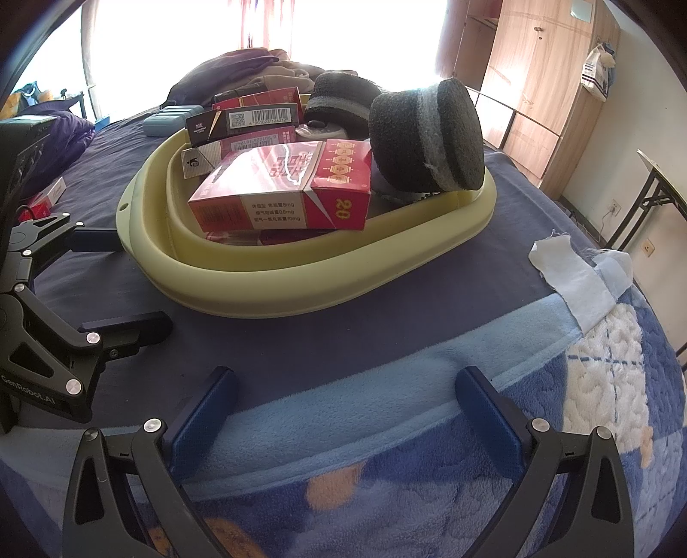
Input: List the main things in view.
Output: Yellow basin, small boxes, black foam rollers, bedding, wooden cabinet, gripper jaws
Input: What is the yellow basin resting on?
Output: The yellow basin is resting on a dark blue cloth on the bed.
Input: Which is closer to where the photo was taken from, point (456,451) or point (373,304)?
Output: point (456,451)
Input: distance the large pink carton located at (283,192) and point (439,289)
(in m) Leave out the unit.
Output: 0.100
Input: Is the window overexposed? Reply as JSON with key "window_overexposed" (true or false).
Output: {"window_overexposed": true}
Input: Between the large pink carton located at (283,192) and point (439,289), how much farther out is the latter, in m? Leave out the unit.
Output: 0.045
